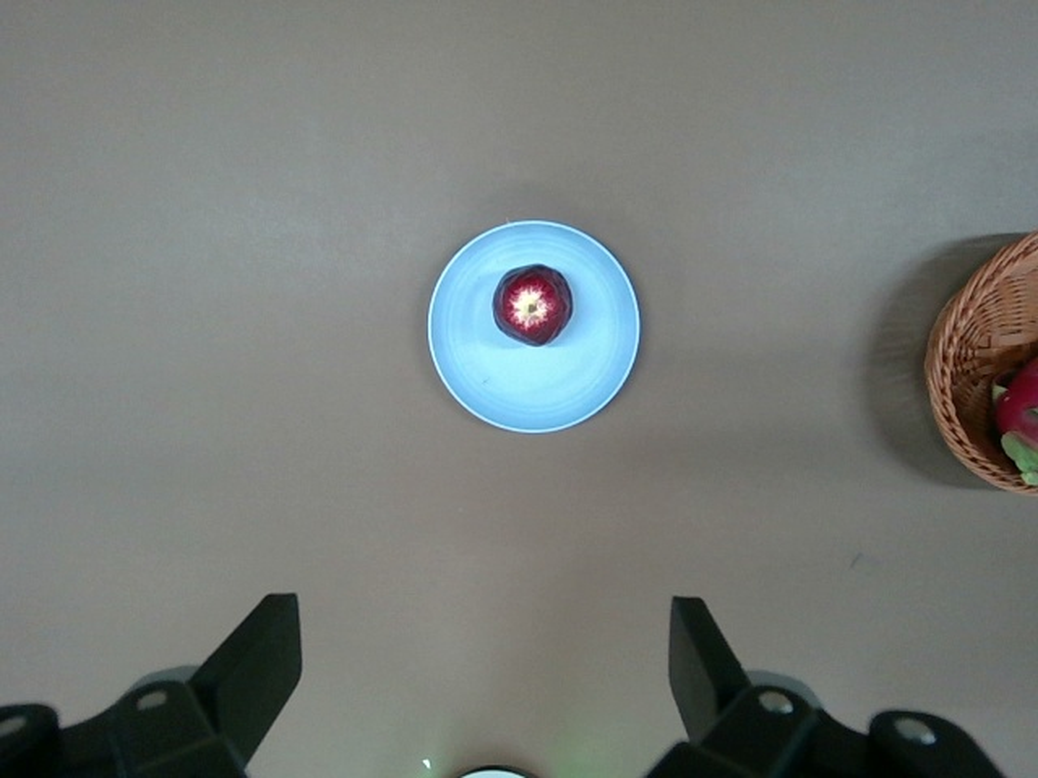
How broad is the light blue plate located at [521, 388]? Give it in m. 0.201 metres
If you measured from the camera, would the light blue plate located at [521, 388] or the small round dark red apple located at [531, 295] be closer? the small round dark red apple
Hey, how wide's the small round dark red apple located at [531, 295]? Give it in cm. 6.7 centimetres
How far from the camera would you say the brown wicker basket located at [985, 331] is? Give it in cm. 58.7 centimetres
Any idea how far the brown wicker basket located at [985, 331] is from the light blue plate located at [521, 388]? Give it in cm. 44.2 centimetres
